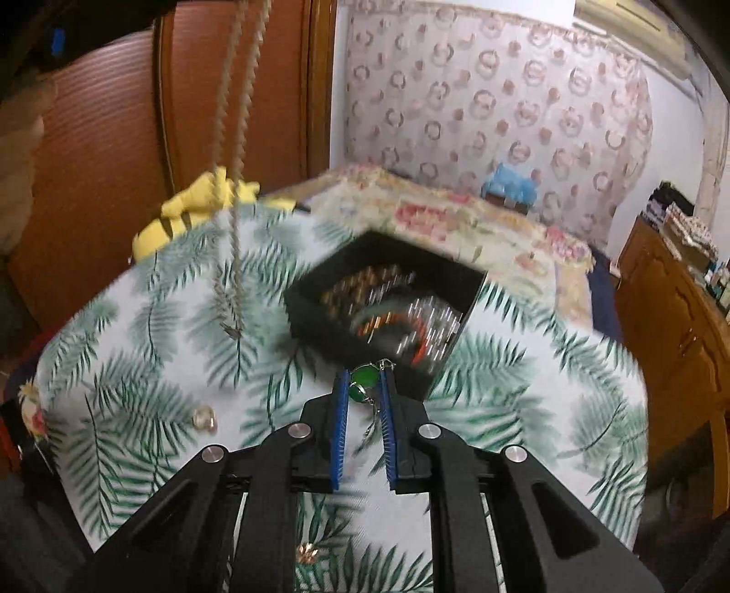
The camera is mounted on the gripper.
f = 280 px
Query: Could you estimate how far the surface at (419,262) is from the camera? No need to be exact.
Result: ~27 centimeters
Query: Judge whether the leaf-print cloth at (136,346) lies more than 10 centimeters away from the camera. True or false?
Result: true
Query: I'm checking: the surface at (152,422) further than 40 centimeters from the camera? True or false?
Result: false
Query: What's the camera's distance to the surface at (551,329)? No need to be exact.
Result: ~26 centimeters
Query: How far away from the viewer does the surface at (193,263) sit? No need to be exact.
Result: ~32 centimeters
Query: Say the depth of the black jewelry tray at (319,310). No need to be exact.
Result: ~19 centimeters
